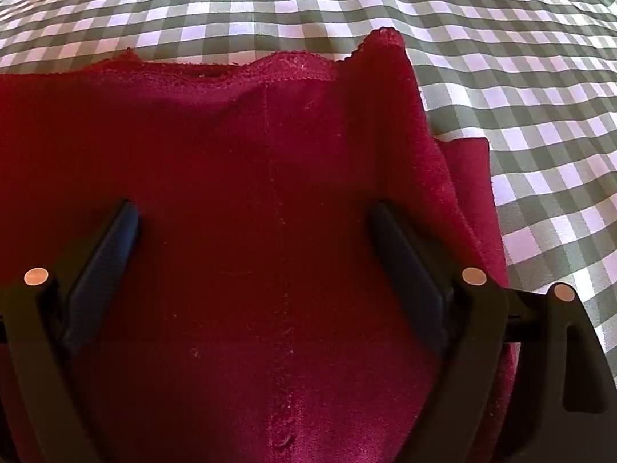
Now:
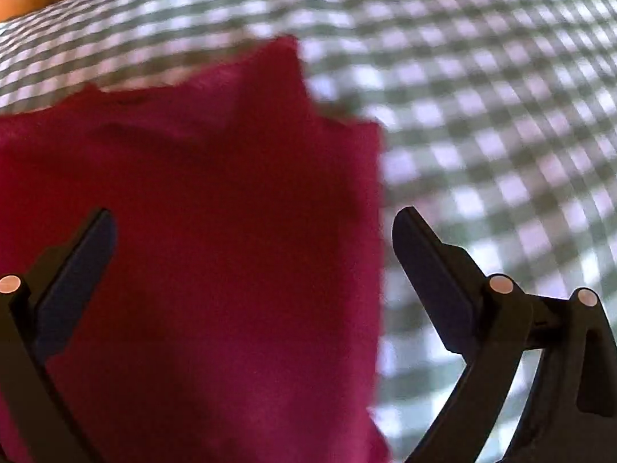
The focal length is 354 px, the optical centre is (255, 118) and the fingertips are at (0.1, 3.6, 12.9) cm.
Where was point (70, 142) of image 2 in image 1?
[96, 110]
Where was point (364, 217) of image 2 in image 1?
[482, 236]
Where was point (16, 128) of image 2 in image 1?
[25, 86]
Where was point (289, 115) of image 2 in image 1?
[401, 117]
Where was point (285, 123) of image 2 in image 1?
[401, 126]
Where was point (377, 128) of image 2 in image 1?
[487, 148]
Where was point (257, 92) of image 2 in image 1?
[362, 86]
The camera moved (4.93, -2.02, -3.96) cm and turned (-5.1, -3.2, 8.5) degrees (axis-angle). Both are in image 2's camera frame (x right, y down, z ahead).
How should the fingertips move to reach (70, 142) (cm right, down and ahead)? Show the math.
In image 1: (96, 110)
Lens distortion: too large to triangulate
Depth by eye ≈ 18.7 cm
Right of the camera ≈ -10.9 cm
Down from the camera ≈ 1.4 cm
Offset = (right, down, depth) - fingertips = (-10.9, 1.4, 18.7) - (0.1, 3.6, 12.9) = (-11.0, -2.2, 5.8) cm
Would closing now pinch that exact spot? no
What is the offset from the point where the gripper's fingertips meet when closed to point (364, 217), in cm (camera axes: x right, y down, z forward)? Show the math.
In image 1: (482, 236)
Lens distortion: too large to triangulate
Depth by eye ≈ 13.9 cm
Right of the camera ≈ 4.5 cm
Down from the camera ≈ 4.1 cm
Offset = (right, down, depth) - fingertips = (4.5, 4.1, 13.9) - (0.1, 3.6, 12.9) = (4.4, 0.5, 1.0) cm
Would closing now pinch that exact spot? maybe
